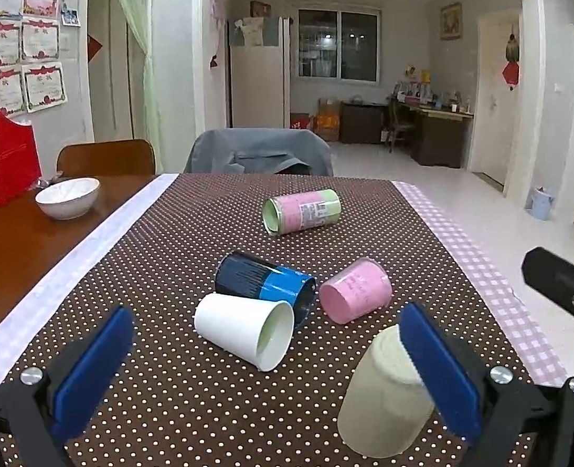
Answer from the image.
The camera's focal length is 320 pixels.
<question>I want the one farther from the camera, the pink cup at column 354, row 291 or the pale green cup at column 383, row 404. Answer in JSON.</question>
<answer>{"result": "pink cup"}</answer>
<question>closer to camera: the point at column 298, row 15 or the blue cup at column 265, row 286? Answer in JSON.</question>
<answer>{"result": "blue cup at column 265, row 286"}</answer>
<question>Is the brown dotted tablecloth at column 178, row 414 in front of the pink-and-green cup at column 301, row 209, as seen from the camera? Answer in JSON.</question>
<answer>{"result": true}</answer>
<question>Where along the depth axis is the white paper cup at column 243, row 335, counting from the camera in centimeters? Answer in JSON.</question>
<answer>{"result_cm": 29.3}</answer>
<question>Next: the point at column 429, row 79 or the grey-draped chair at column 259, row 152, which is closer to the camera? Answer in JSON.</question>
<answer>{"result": "grey-draped chair at column 259, row 152"}</answer>
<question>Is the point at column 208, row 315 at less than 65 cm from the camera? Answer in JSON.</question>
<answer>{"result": true}</answer>
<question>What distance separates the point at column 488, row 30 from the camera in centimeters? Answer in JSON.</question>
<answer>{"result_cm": 270.2}</answer>
